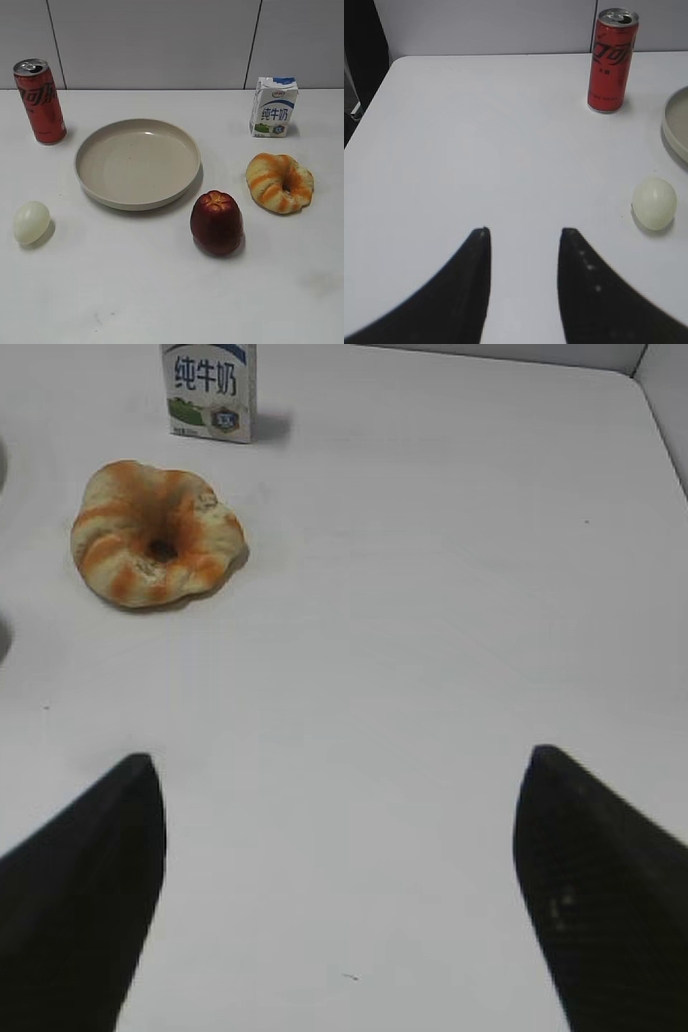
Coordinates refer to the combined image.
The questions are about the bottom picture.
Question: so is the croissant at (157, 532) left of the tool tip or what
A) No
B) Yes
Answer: B

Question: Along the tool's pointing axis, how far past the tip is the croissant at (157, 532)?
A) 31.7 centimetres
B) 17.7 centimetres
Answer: A

